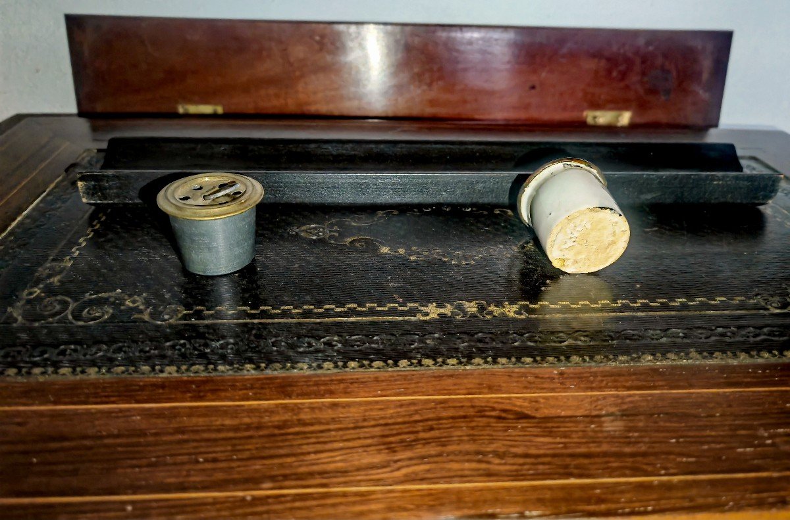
is the white ceramic pot thinner than 100 millimeters across
Reply YES or NO.
Answer: YES
Determine the physical width of the metal inkwell located at 212,220.
Answer: 47 millimeters
What's farther from the viewpoint: the metal inkwell located at 212,220 or the glossy varnished wood located at 398,71?
Answer: The glossy varnished wood
Whats the length of the brass inkwell cap located at 209,196
Answer: 48 millimeters
